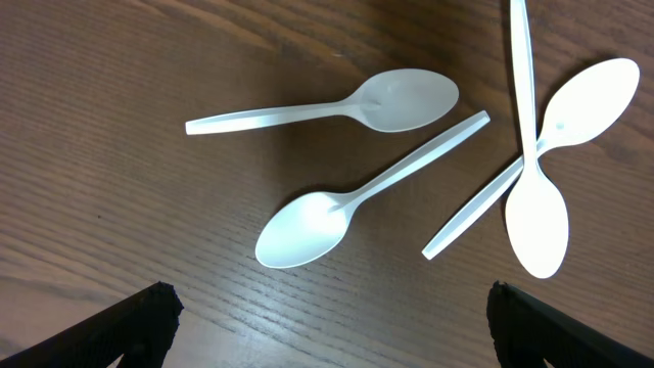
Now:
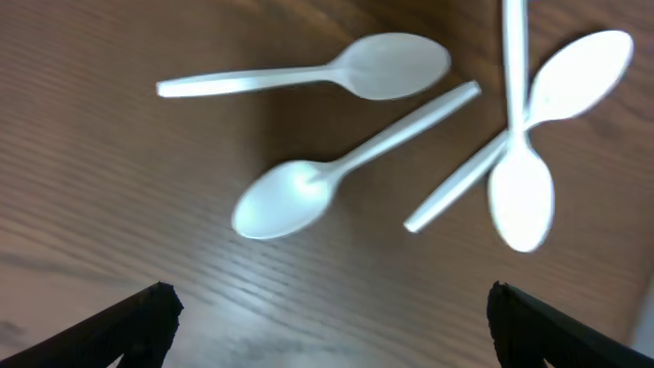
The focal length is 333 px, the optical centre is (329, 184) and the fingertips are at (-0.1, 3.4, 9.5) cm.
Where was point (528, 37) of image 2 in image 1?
[534, 67]
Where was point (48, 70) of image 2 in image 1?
[85, 112]
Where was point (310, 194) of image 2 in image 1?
[328, 224]
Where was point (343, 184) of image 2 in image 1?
[360, 213]
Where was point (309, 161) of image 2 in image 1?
[327, 192]
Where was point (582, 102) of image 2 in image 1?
[595, 128]
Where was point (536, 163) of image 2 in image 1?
[551, 188]
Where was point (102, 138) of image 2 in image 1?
[133, 173]
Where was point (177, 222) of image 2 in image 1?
[202, 252]
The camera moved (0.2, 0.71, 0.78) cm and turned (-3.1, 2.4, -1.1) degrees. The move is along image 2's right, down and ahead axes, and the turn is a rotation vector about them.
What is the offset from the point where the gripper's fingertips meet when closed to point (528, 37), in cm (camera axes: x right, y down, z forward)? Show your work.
Match in image 1: (534, 67)
Lens distortion: small
Corrected for the turn = (534, 67) rotated by (3.1, -2.4, 1.1) degrees = (521, 53)
Disparity in y = 53 - 37 = 16 px
Pixels from centre = 53 - 184 = -131 px
Depth = (focal length * move down - pixels from centre * move ahead) / disparity = (333 * 0.71 - (-131) * 0.78) / 16 = (236.43 - (-102.18)) / 16 = 338.61 / 16 = 21.2 cm
Right of the camera: about 12.9 cm
Down from the camera: about -9.4 cm
From the fingertips = (right, down, depth) - fingertips = (12.9, -9.4, 21.2) - (-0.1, 3.4, 9.5) = (13.0, -12.8, 11.7) cm
Between the fingers? no
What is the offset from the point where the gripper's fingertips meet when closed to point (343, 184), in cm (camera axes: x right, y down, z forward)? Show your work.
Match in image 1: (360, 213)
Lens distortion: small
Corrected for the turn = (360, 213) rotated by (3.1, -2.4, 1.1) degrees = (346, 195)
Disparity in y = 195 - 184 = 11 px
Pixels from centre = 195 - 184 = 11 px
Depth = (focal length * move down - pixels from centre * move ahead) / disparity = (333 * 0.71 - 11 * 0.78) / 11 = (236.43 - 8.58) / 11 = 227.85 / 11 = 20.7 cm
Right of the camera = (x - centre x) * depth / focal length = (343 - 329) * 20.7 / 333 = 0.9 cm
Down from the camera = (y - centre y) * depth / focal length = (184 - 184) * 20.7 / 333 = 0.0 cm
From the fingertips = (right, down, depth) - fingertips = (0.9, 0.0, 20.7) - (-0.1, 3.4, 9.5) = (1.0, -3.4, 11.2) cm
Between the fingers? no
